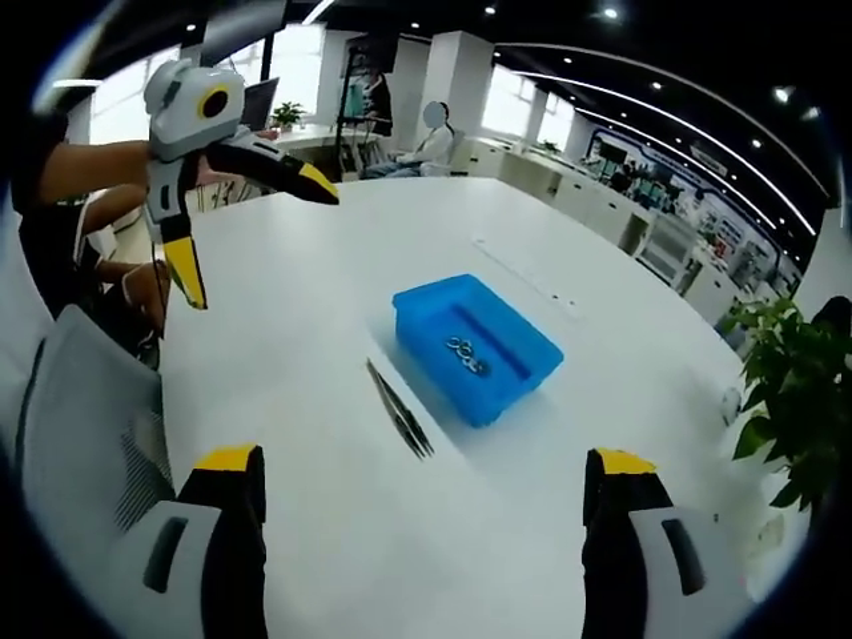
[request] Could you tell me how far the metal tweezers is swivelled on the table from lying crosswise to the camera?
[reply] 60°
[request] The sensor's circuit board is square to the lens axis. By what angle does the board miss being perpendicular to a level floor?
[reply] 42°
